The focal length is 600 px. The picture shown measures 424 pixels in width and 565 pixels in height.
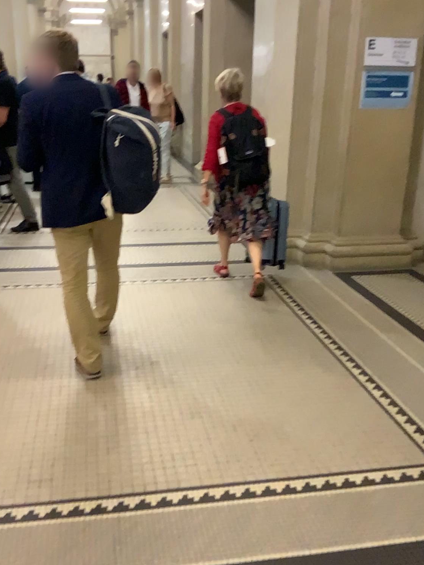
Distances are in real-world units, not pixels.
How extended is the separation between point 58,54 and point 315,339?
2.17 metres

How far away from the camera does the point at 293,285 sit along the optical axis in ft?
15.5

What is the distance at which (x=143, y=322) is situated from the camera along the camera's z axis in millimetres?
3888

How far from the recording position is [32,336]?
3.65 metres

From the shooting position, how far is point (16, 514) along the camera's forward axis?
2144mm

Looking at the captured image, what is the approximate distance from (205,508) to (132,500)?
0.91 feet

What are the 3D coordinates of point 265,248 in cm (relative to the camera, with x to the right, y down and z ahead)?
(39, -25, 449)

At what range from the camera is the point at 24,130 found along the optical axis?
283 centimetres

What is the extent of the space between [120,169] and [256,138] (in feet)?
5.27

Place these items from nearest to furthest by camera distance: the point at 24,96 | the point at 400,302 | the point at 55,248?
the point at 24,96
the point at 55,248
the point at 400,302

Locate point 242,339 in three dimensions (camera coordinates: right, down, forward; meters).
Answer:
(0.19, 0.35, 3.69)

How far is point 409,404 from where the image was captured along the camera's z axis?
296cm

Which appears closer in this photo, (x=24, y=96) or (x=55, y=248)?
(x=24, y=96)

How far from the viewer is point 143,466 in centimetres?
244

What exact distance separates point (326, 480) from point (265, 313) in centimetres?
182

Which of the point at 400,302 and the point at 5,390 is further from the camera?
the point at 400,302

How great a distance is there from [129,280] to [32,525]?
2770 mm

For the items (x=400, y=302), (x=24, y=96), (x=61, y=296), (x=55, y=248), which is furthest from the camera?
(x=400, y=302)

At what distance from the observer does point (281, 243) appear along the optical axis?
476 centimetres

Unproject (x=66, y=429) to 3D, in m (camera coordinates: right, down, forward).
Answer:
(-0.65, 0.66, 2.67)

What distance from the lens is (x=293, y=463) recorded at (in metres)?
2.48

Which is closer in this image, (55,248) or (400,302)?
(55,248)

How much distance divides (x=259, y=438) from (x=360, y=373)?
2.93 feet
